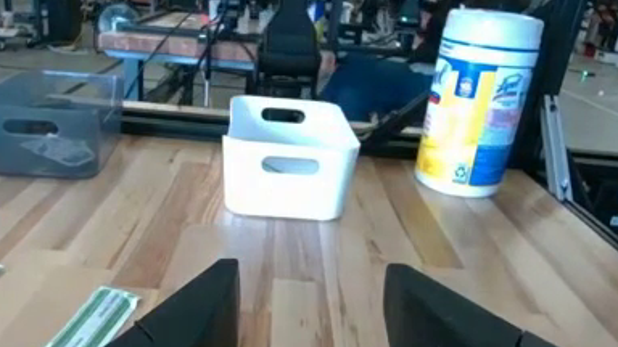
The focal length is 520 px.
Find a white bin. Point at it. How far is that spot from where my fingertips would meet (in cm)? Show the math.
Where the fingertips would meet: pixel (324, 290), depth ≈ 11.0 cm
White bin: pixel (309, 130), depth ≈ 67.3 cm
Ahead = object depth - fingertip depth = 67.3 - 11.0 = 56.3 cm
Right of the fingertips ≈ 3.4 cm
Down from the fingertips ≈ -10.8 cm
Straight-line distance = √(ahead² + right² + down²) = √(56.3² + 3.4² + (-10.8)²) = 57.4 cm
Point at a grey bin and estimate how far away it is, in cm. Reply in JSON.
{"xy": [49, 113], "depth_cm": 53.8}
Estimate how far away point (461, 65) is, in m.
0.596
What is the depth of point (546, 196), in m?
0.676
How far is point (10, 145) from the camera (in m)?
0.552
